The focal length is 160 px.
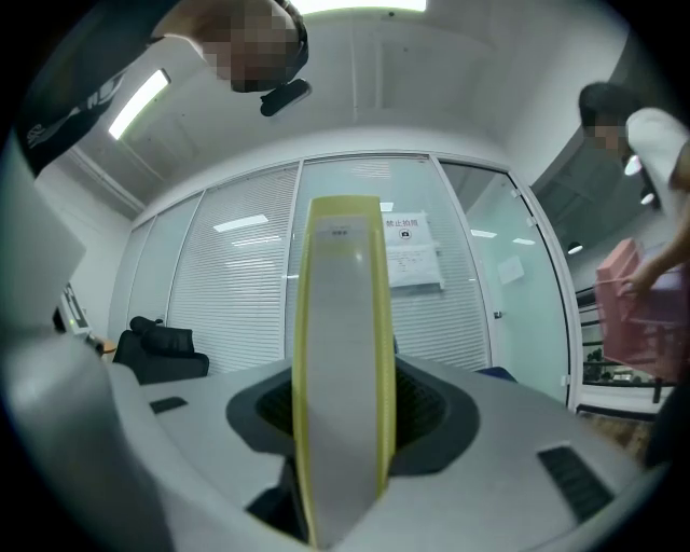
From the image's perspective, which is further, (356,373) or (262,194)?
(262,194)

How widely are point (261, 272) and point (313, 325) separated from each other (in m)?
0.958

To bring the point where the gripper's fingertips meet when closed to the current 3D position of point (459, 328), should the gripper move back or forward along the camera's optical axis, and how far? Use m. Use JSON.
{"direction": "forward", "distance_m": 0.613}

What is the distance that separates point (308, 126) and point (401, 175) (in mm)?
1283

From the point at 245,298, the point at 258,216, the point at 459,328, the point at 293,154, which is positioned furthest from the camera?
the point at 293,154

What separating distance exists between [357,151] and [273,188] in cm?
74.8

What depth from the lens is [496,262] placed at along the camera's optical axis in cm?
85.1

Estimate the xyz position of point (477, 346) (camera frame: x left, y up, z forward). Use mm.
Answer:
(-658, -370, 678)

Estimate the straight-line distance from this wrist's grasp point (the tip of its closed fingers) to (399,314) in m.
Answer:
0.722

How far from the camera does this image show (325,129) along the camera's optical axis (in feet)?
4.402

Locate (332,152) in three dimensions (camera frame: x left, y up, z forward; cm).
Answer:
(15.0, 104.1, 118.0)

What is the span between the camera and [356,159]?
115.7cm

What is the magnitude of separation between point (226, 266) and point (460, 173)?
1.987 metres

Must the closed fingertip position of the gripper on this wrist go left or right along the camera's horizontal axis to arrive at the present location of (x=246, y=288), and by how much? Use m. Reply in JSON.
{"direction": "left", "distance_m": 0.608}

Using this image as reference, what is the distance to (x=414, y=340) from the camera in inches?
28.53

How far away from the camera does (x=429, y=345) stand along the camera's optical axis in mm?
710

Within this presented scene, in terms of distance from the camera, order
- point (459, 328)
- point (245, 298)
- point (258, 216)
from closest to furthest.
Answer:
point (459, 328), point (245, 298), point (258, 216)

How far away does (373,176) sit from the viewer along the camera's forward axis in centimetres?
107.2

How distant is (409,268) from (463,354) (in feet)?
1.719

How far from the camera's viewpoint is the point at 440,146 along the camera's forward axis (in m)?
1.160

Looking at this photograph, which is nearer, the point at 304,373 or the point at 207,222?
the point at 304,373

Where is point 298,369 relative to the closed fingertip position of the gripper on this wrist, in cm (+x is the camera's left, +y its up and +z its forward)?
(1.9, 0.6, -3.3)

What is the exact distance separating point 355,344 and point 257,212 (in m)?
1.283

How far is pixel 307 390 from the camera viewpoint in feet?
0.226

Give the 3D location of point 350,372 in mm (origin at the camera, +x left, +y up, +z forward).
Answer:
(0, -48, 73)

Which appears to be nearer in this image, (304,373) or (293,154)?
(304,373)

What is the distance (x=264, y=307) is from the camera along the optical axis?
32.31 inches
